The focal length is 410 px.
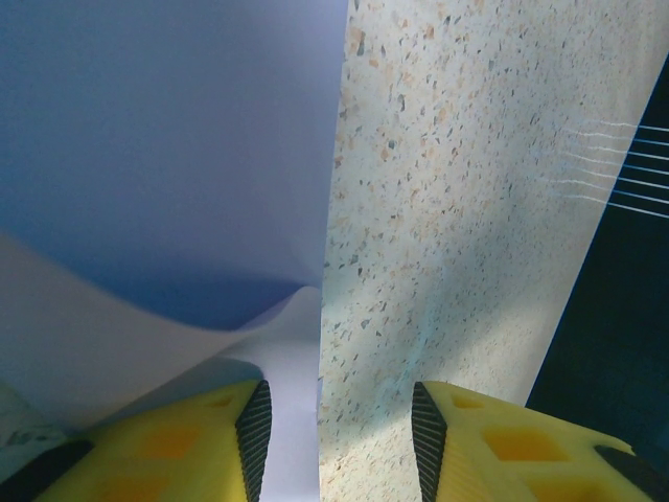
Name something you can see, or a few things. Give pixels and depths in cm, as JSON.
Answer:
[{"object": "paper", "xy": [167, 158], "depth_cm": 6.2}, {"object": "table", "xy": [450, 209], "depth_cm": 14.8}]

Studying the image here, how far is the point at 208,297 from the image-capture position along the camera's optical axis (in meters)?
0.076

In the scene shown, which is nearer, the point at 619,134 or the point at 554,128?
the point at 554,128

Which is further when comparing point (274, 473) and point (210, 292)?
point (274, 473)

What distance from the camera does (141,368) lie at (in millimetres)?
70

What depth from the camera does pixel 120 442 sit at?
2.43 inches

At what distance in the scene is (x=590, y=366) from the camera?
0.571m

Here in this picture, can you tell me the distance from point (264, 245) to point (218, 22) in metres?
0.040

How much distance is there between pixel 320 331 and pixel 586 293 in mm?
586

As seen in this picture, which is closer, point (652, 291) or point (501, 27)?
point (501, 27)

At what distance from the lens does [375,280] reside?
0.124 meters

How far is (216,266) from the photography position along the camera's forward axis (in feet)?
0.247

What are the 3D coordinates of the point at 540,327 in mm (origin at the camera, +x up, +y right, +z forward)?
(-80, 214, 420)

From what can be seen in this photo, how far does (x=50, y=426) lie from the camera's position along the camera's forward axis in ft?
0.204

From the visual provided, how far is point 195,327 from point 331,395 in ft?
0.210

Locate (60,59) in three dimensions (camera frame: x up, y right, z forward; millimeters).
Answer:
(23, -33, 48)

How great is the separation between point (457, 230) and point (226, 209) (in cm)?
11.0

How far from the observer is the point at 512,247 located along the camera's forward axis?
0.759ft
